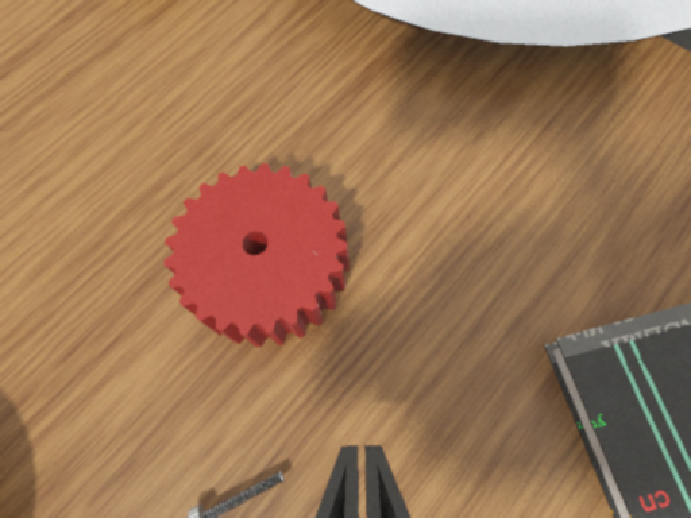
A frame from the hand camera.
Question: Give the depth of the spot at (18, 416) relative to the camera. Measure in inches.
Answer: Around 5.5in.

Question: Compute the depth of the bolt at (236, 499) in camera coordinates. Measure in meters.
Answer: 0.124m, roughly.

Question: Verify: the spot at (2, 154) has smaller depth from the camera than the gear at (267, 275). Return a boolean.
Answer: false

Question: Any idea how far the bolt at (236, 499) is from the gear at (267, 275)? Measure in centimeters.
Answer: Approximately 5.8cm.

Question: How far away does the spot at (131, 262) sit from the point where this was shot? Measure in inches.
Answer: 6.1in.

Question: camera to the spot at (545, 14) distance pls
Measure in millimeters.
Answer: Roughly 163mm from the viewpoint.

